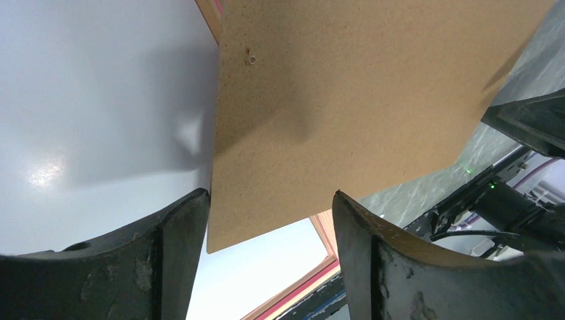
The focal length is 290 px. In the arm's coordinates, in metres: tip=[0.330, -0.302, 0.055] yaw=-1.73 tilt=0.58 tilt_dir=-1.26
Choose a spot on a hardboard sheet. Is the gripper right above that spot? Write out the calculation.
Hardboard sheet: pixel (362, 80)
Where the gripper would land: (254, 175)
Offset right in the image: about 0.072 m
Offset up in the image: about 0.041 m
Image right, in the arm's axes = (cos(yaw), sin(yaw)) = (cos(-1.73), sin(-1.73)) = (-0.159, -0.987)
Image up, in the arm's axes = (-sin(yaw), cos(yaw)) = (0.987, -0.159)
Move = offset right * image right + offset up * image up = 0.072 * (-0.159, -0.987) + 0.041 * (0.987, -0.159) = (0.029, -0.078) m
Goal = tip + move = (0.330, -0.302) + (0.029, -0.078) = (0.359, -0.380) m
Distance to move = sqrt(0.029^2 + (-0.078)^2) = 0.083 m
Lined up (within 0.02 m)? 0.083 >= 0.02, so no
